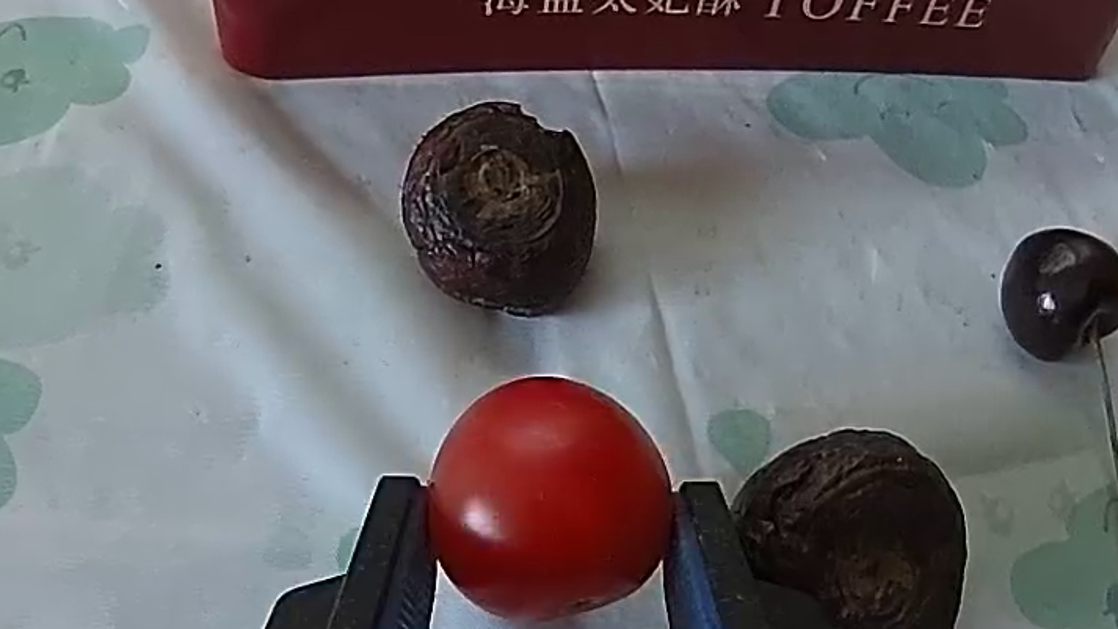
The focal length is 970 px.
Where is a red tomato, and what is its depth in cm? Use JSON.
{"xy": [543, 493], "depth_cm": 10.8}
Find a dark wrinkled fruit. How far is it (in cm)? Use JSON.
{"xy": [500, 209], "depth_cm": 16.2}
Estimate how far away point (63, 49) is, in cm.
20.6
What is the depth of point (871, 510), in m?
0.126
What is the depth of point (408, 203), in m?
0.165
